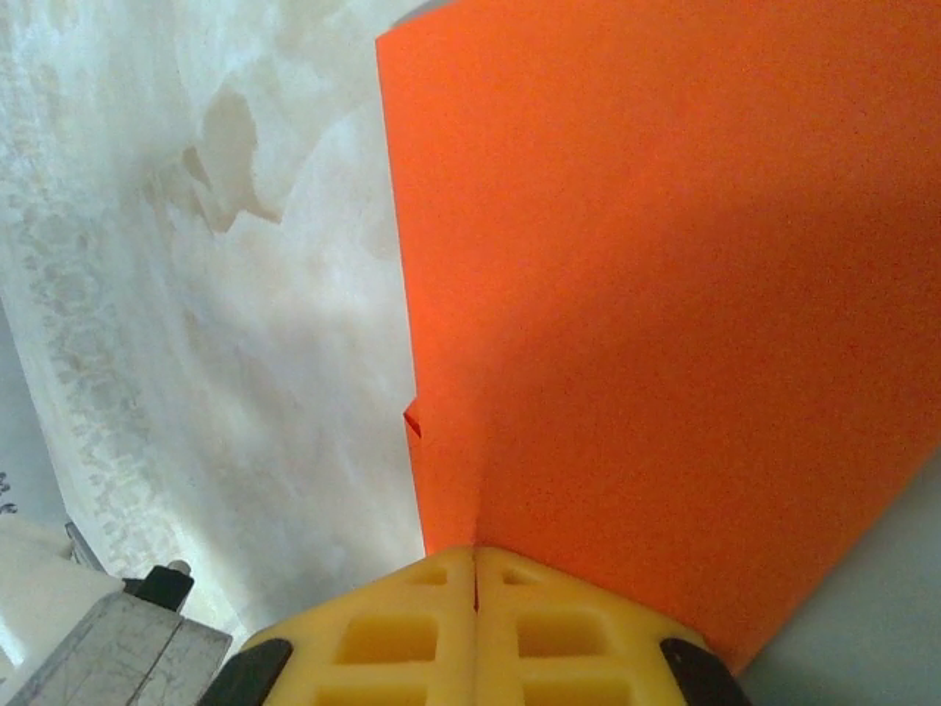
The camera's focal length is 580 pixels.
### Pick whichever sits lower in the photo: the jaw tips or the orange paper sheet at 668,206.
the jaw tips

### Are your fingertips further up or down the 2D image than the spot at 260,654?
up

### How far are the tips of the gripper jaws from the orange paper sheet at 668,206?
6.5 centimetres

